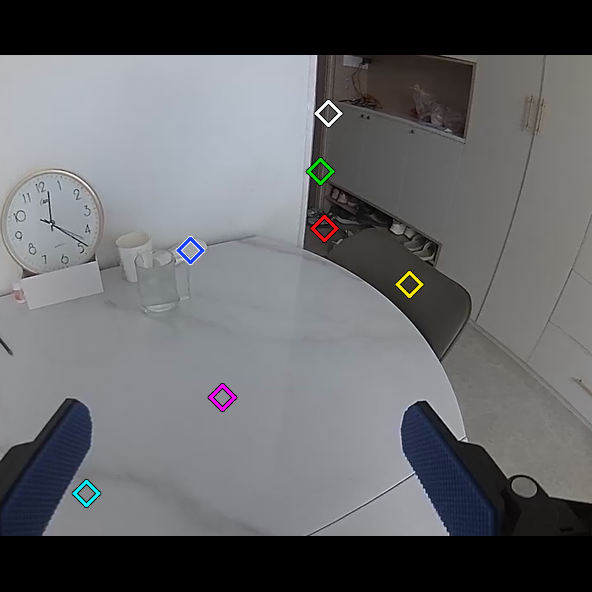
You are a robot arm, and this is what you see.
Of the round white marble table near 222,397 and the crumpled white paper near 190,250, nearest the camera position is the round white marble table.
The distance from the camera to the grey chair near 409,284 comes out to 89.4 cm.
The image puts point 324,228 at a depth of 297.6 cm.
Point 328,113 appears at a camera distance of 269.0 cm.
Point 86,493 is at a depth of 43.6 cm.
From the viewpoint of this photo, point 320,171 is 296.7 cm away.
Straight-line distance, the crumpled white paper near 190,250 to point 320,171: 220.9 cm.
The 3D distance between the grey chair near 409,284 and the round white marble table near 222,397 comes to 51.6 cm.
